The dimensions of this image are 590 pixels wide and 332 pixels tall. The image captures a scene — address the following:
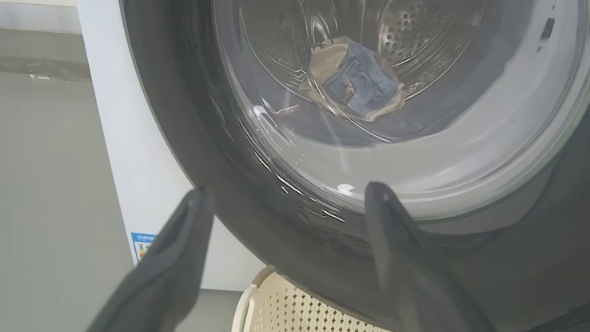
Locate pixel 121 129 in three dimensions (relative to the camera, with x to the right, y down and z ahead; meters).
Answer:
(-0.209, -0.044, 0.473)

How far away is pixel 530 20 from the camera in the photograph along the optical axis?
401mm

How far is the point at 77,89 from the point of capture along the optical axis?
1.238 metres

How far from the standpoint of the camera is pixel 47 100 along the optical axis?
1163 mm

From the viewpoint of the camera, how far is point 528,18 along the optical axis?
401 mm

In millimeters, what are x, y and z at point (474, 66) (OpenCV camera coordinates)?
(205, -113, 436)

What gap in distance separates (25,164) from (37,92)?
411 mm

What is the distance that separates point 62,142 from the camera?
0.988 m

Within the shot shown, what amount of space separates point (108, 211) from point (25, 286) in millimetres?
200

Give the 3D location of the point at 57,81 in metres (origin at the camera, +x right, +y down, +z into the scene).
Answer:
(-0.782, -0.279, 1.275)

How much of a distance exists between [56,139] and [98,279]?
0.505 metres

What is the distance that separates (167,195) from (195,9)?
252 mm

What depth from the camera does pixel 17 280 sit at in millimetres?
651

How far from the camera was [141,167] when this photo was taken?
1.654ft

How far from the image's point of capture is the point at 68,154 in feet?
3.120

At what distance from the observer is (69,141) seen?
0.997 metres
